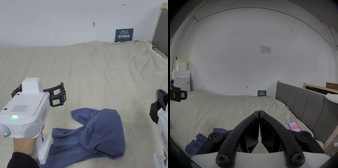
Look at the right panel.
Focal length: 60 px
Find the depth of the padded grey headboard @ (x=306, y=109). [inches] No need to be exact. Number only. 14
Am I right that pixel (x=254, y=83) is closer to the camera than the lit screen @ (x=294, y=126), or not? no
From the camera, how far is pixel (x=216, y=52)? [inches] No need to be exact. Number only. 44
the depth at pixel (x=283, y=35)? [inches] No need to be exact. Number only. 43
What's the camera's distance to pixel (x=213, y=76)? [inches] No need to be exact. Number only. 46
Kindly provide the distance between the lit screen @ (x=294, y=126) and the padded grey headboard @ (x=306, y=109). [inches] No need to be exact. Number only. 7
